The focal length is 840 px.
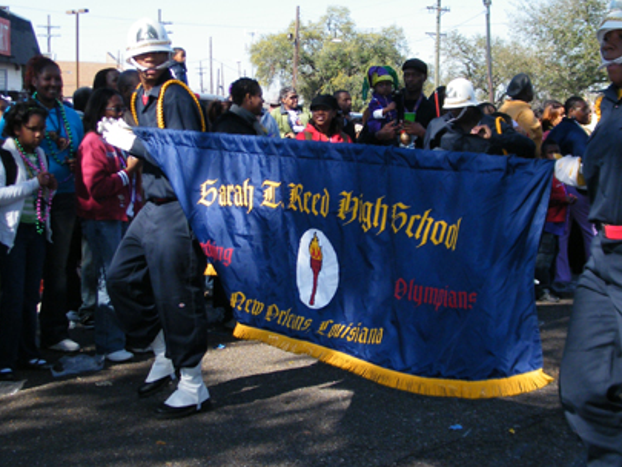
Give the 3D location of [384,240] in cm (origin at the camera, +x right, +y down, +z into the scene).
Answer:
(40, 4, 447)

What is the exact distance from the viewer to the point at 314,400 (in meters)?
5.18

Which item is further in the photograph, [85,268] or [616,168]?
[85,268]

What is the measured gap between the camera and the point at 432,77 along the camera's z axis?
64320 mm

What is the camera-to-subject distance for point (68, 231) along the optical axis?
676cm

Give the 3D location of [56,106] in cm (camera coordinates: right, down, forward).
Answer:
(-209, -105, 694)

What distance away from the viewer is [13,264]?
5.92 meters

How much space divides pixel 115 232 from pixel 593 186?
4.38 metres

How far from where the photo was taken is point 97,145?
6.48m

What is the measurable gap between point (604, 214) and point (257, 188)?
7.69 ft

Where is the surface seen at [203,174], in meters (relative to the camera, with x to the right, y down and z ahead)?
(-0.65, -0.36, 5.08)

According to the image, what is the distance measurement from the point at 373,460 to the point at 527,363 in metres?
0.91

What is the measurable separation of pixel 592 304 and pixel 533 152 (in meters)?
2.51

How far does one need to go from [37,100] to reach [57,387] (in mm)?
2431

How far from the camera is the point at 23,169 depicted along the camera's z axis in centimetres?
595

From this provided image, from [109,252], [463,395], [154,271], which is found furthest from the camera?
[109,252]

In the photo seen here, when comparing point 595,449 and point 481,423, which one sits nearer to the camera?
point 595,449

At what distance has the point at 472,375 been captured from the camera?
4.09 m

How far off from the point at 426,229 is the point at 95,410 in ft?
7.75

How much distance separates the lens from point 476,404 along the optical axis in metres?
5.00

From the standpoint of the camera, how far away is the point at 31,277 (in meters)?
6.15

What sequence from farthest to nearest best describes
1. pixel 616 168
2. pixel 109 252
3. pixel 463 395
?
pixel 109 252 > pixel 463 395 > pixel 616 168

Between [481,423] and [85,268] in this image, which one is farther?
[85,268]
